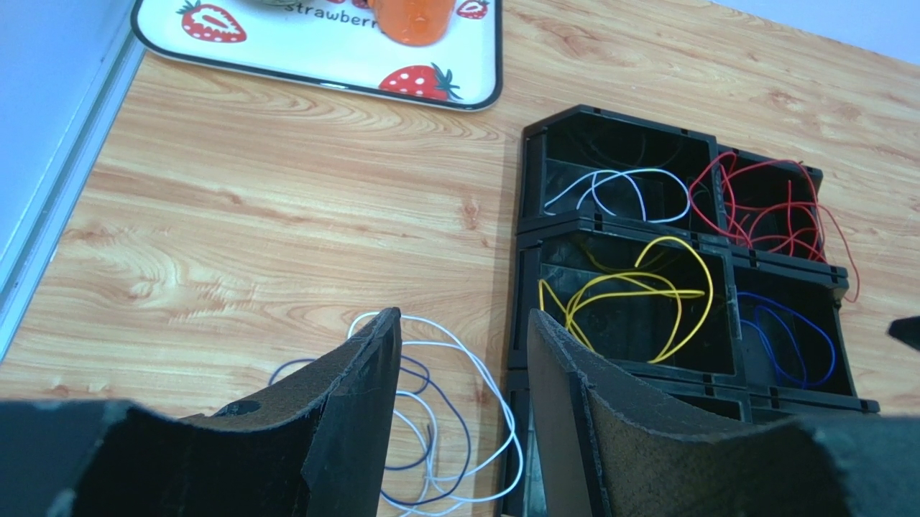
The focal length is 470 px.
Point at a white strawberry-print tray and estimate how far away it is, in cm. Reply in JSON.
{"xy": [314, 42], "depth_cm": 47.5}
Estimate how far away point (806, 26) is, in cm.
69.1
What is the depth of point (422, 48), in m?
0.505
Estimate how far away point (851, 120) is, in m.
0.646
